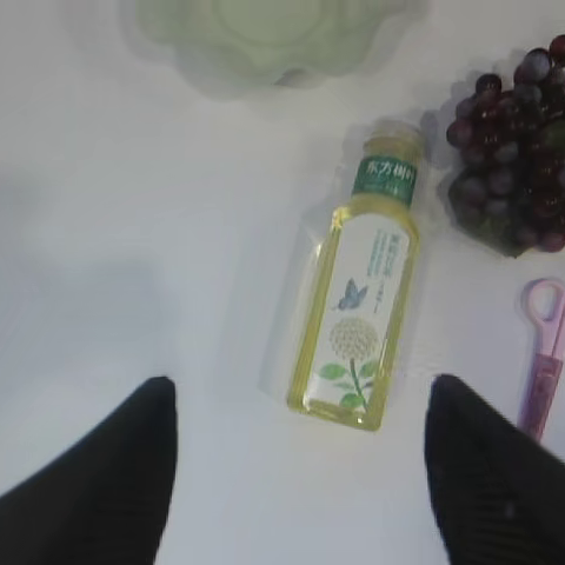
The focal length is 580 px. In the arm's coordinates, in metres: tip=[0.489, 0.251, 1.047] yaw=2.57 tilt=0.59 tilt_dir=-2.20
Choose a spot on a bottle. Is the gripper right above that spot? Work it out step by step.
Bottle: at (370, 247)
Where the gripper would land: (281, 399)
Error right in the image ≈ 0.053 m
Error up in the image ≈ 0.093 m
Image right, in the arm's axes = (cos(yaw), sin(yaw)) = (cos(2.57), sin(2.57)) = (-0.841, 0.541)
Image up, in the arm's axes = (-sin(yaw), cos(yaw)) = (-0.541, -0.841)
Move = error right × image right + error up × image up = 0.053 × (-0.841, 0.541) + 0.093 × (-0.541, -0.841) = (-0.095, -0.050) m
Target = tip + move = (0.489, 0.251) + (-0.095, -0.050) = (0.394, 0.201) m
Length of the move = √((-0.095)² + (-0.050)²) = 0.107 m
Lined up (within 0.02 m)? 0.107 ≥ 0.02, so no
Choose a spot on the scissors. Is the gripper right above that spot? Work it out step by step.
Scissors: at (556, 332)
Where the gripper would land: (281, 399)
Error right in the image ≈ 0.194 m
Error up in the image ≈ 0.048 m
Image right, in the arm's axes = (cos(yaw), sin(yaw)) = (cos(2.57), sin(2.57)) = (-0.841, 0.541)
Image up, in the arm's axes = (-sin(yaw), cos(yaw)) = (-0.541, -0.841)
Move = error right × image right + error up × image up = 0.194 × (-0.841, 0.541) + 0.048 × (-0.541, -0.841) = (-0.189, 0.065) m
Target = tip + move = (0.489, 0.251) + (-0.189, 0.065) = (0.300, 0.316) m
Length of the move = √((-0.189)² + 0.065²) = 0.200 m
Lined up (within 0.02 m)? 0.200 ≥ 0.02, so no
